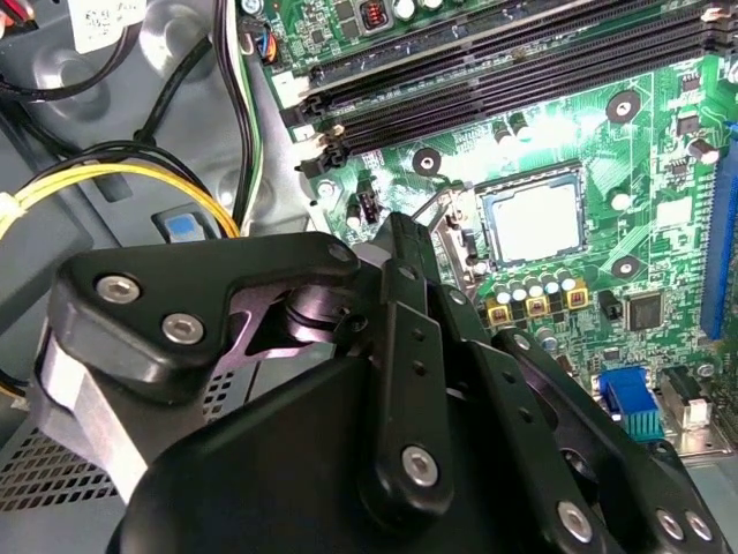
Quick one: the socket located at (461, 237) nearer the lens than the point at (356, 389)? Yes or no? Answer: No.
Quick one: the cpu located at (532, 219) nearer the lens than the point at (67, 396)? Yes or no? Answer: No.
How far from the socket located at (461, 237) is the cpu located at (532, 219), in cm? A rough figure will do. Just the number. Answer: 3
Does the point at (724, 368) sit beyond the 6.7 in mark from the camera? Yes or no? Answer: Yes.
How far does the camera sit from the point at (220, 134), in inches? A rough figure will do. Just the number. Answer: 8
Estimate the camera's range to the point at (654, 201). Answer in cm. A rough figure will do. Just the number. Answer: 19
